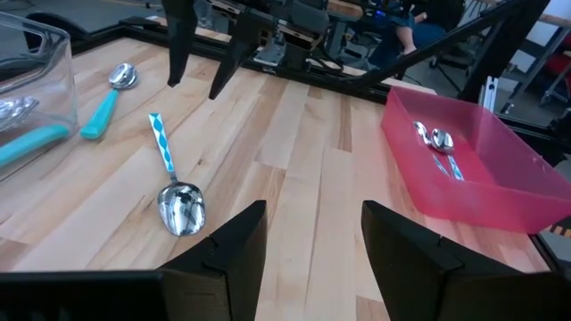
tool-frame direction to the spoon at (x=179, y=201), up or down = Down
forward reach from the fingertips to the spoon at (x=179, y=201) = 15.0 cm
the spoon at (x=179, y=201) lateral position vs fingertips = Left by 11.5 cm
